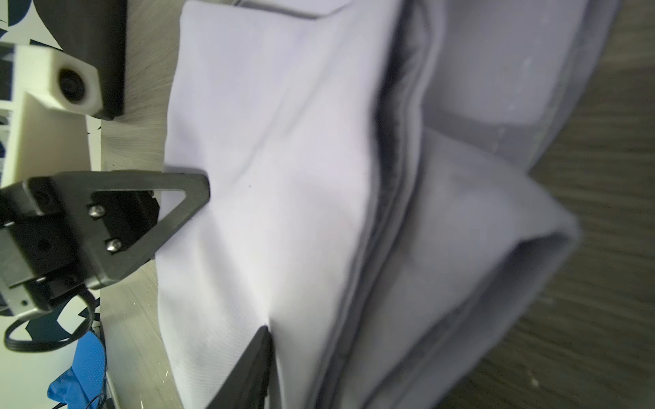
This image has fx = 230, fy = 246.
**What's the additional depth of the spot at pixel (222,221) compared with the spot at pixel (386,346)?**
5.6 cm

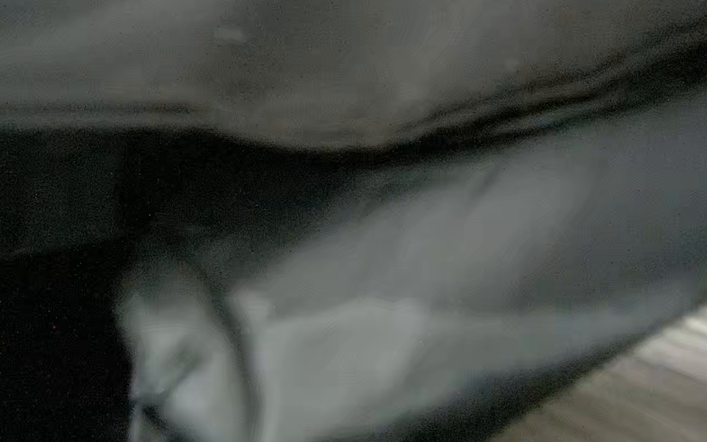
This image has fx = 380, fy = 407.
**What's the additional depth of the spot at pixel (341,435) compared with the spot at pixel (626,382)?**
2.0 cm

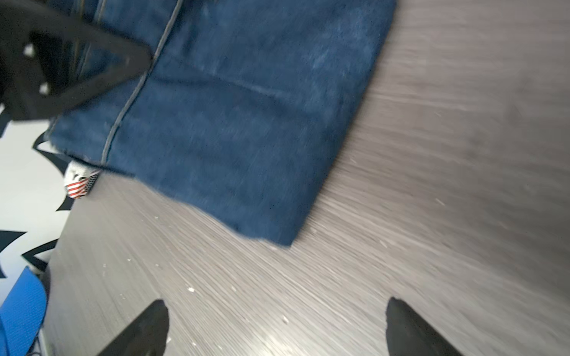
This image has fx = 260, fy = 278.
**What's the additional depth of the spot at pixel (69,239) compared with the spot at pixel (235,215)?**
28.2 cm

